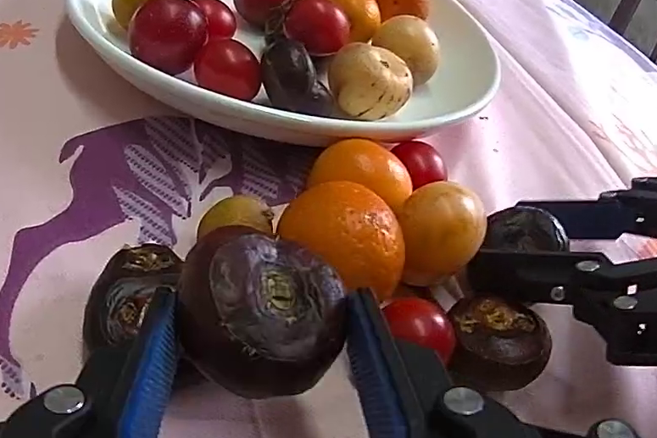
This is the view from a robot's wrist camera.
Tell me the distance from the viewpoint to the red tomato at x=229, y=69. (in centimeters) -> 23
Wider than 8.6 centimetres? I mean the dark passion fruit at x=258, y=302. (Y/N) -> N
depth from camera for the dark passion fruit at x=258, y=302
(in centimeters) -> 11
